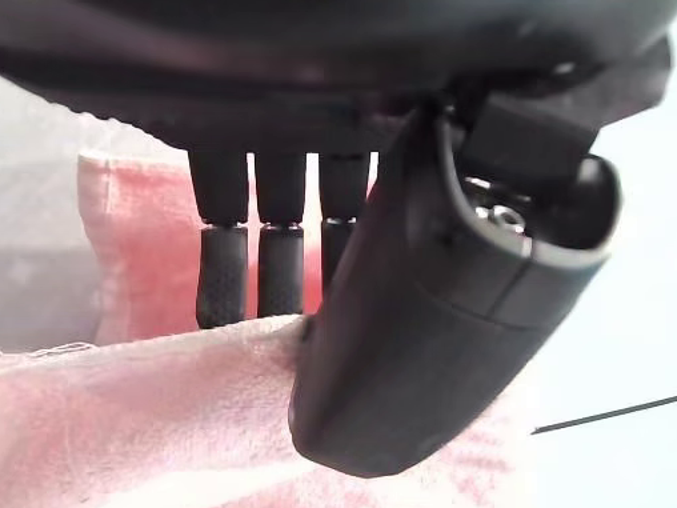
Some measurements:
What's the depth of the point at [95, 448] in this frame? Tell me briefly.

The point at [95, 448] is at a depth of 13.0 cm.

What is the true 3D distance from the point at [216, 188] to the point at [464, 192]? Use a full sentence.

The segment joining the point at [216, 188] and the point at [464, 192] has a length of 8.7 cm.

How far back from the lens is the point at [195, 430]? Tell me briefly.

The point at [195, 430] sits 12.6 cm from the camera.

